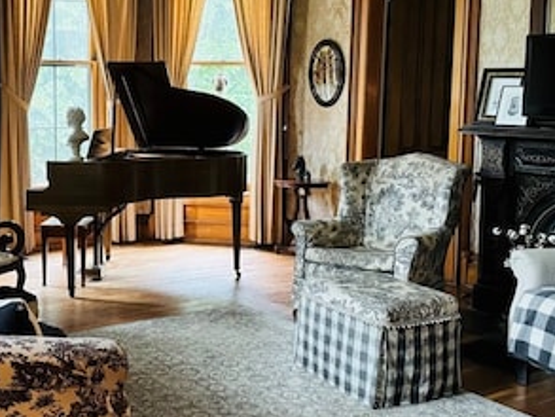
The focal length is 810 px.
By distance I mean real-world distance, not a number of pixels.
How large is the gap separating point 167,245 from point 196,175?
1877 mm

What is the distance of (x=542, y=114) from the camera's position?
4999 mm

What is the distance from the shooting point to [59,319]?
15.8 ft

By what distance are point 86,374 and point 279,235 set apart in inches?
198

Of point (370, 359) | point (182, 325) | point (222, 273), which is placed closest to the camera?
point (370, 359)

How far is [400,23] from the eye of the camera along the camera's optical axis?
681 cm

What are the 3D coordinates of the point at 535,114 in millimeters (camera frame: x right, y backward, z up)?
(1500, -5038, 558)

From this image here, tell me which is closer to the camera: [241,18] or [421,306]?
[421,306]

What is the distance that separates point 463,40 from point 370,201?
56.1 inches

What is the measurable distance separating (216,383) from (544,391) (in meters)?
1.57

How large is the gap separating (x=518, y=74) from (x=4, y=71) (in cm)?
373

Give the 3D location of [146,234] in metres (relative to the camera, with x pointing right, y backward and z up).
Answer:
(-1.19, -7.35, -0.23)

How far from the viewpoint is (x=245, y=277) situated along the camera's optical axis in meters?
6.13

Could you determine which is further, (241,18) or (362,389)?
(241,18)

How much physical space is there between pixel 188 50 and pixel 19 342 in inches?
203

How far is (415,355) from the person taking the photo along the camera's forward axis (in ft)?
12.5

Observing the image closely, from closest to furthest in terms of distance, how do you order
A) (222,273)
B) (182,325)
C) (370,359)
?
(370,359) < (182,325) < (222,273)

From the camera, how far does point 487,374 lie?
14.2 ft

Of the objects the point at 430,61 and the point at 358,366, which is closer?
the point at 358,366

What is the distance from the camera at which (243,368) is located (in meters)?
4.14

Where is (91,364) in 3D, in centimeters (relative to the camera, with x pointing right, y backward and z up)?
(-52, -227, -44)

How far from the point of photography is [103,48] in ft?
22.0

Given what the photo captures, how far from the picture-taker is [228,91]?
7291 millimetres
